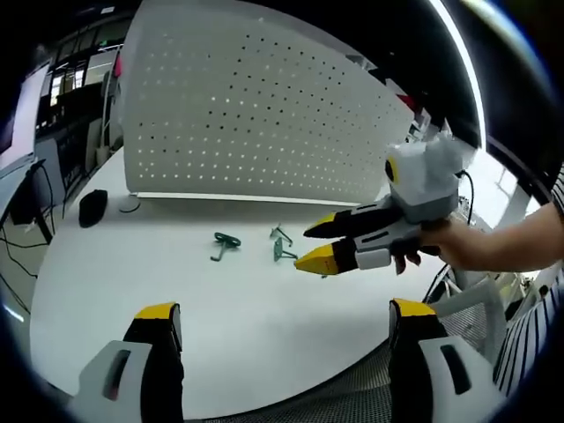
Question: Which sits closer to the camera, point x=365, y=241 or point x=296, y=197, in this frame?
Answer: point x=365, y=241

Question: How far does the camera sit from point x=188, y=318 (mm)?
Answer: around 175 mm

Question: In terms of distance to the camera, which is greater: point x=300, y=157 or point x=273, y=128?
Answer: point x=300, y=157

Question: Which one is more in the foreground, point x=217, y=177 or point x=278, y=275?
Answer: point x=278, y=275

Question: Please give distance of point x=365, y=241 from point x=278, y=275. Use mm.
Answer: around 153 mm

